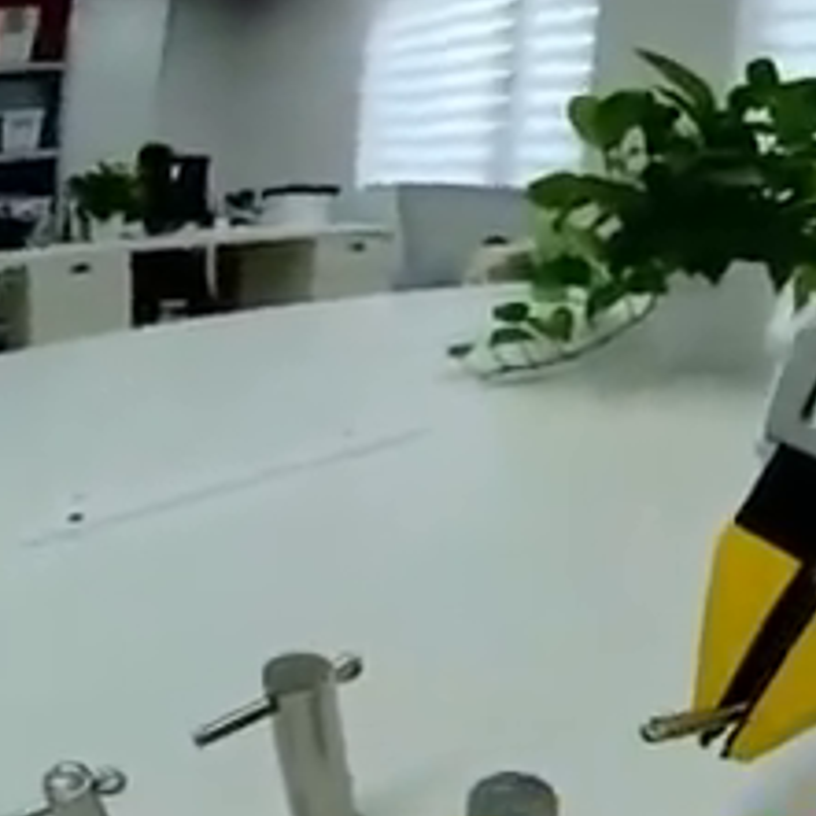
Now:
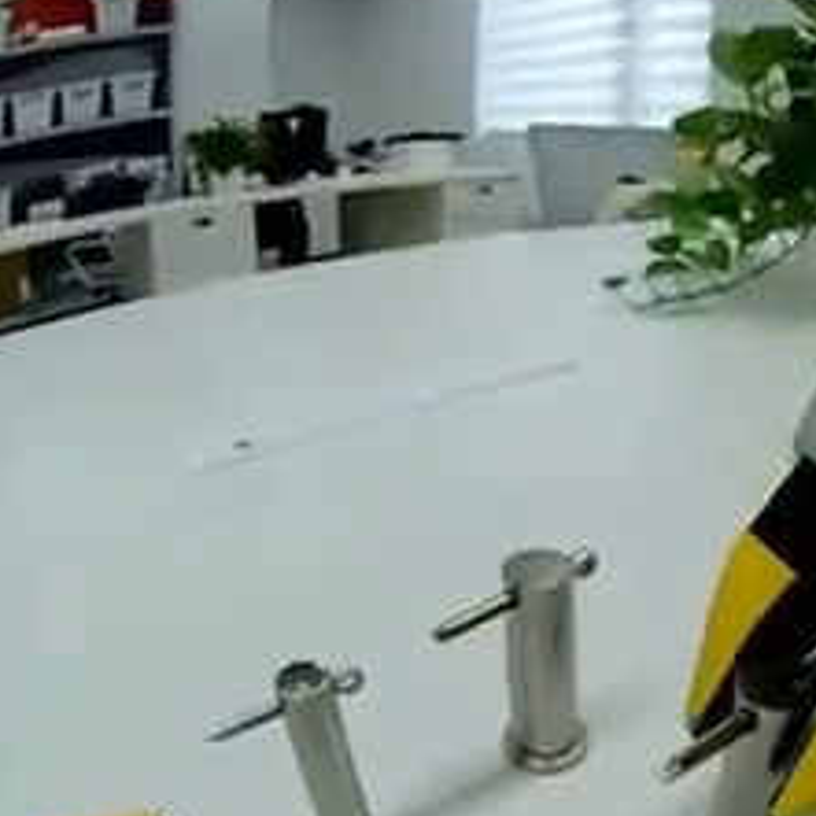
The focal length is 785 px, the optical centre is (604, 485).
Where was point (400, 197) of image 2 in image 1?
[274, 251]
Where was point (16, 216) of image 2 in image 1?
out of view
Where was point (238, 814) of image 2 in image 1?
out of view
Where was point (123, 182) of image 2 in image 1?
[7, 223]
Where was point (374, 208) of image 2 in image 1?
[249, 261]
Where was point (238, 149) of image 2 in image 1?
[119, 195]
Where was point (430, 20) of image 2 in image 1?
[316, 70]
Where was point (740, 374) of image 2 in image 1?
[575, 445]
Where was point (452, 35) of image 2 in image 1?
[336, 86]
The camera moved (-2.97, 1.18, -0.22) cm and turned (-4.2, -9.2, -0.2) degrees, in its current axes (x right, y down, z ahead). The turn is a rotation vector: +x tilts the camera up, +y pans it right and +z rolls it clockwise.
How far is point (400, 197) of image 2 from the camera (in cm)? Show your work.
Same point in image 1: (274, 251)
Lens distortion: too large to triangulate
Depth by eye ≈ 339.0 cm
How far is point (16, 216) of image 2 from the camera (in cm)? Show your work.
Same point in image 1: out of view, so can't triangulate
Depth by eye ≈ 371.9 cm
